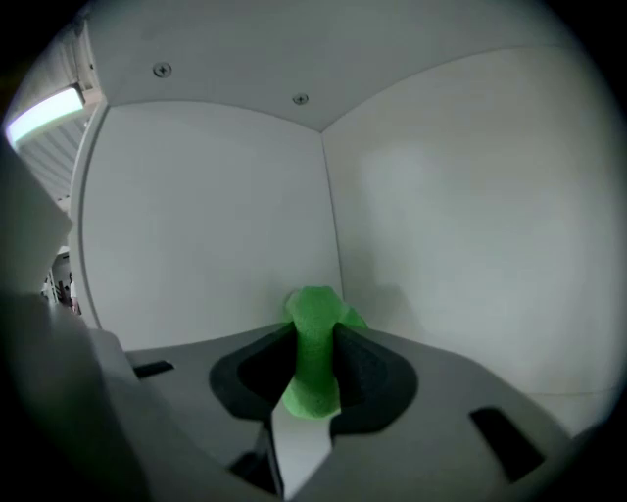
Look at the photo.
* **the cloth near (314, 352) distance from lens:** 9.4 cm
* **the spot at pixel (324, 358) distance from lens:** 9.4 cm
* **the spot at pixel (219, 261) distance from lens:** 10.5 cm
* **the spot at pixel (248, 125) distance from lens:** 11.4 cm
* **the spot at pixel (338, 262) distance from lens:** 19.1 cm
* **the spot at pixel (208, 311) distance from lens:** 9.7 cm
